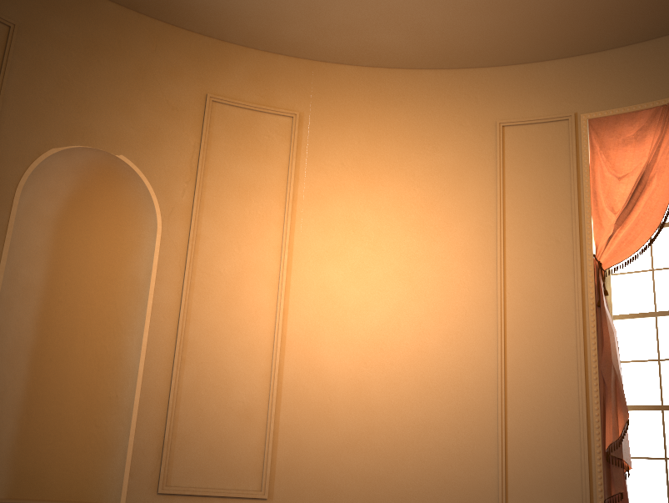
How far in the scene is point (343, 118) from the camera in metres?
5.73

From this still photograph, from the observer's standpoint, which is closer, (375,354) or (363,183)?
(375,354)

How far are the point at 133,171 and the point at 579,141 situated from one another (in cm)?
317

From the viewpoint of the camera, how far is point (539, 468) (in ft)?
15.6

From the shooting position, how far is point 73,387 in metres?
4.96

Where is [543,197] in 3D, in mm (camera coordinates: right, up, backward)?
(1511, 391, -5319)

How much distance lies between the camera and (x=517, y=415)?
16.1 feet

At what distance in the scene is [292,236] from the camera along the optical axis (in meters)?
5.39

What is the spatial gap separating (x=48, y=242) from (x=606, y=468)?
394cm

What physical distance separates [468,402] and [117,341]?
7.96 ft

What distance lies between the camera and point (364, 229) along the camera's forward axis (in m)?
5.46

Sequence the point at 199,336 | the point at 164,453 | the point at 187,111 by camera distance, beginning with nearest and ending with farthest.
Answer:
1. the point at 164,453
2. the point at 199,336
3. the point at 187,111

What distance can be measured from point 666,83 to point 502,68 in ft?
3.93

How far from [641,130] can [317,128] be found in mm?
2342

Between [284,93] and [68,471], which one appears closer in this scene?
[68,471]

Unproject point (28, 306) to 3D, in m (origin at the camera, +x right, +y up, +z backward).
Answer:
(-2.02, -0.36, -4.90)

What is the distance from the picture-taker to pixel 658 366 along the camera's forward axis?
4.84 metres

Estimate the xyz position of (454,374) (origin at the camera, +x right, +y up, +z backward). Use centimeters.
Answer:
(83, -85, -509)

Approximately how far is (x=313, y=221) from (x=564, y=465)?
240 centimetres

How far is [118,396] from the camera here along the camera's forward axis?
16.0 ft

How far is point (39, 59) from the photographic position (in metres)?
4.85

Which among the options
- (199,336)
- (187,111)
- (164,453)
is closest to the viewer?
(164,453)

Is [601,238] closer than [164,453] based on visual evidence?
No
